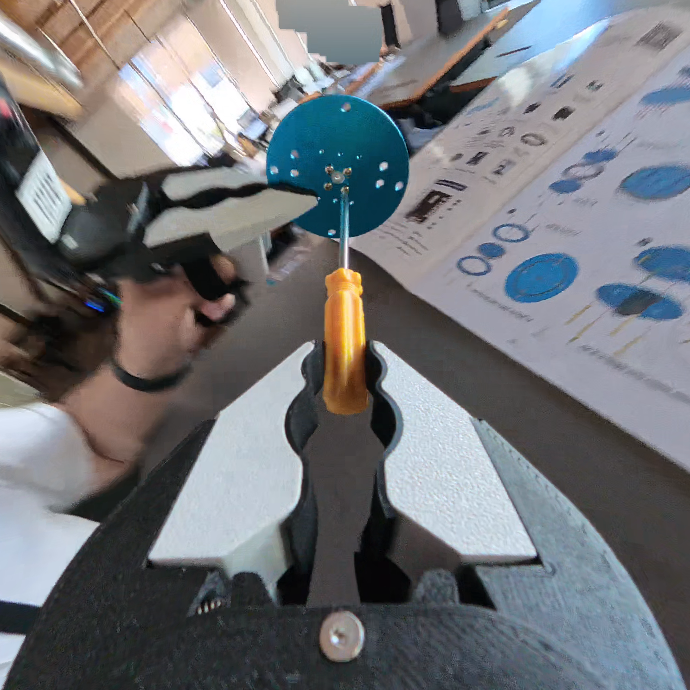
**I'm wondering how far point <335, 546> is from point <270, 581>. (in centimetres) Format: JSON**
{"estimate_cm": 13.1}

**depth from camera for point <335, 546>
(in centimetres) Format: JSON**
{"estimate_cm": 18.6}

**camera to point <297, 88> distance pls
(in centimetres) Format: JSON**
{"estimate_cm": 487.5}

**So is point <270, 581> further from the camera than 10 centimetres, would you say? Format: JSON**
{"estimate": false}

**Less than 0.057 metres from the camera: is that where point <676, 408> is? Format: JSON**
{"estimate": false}

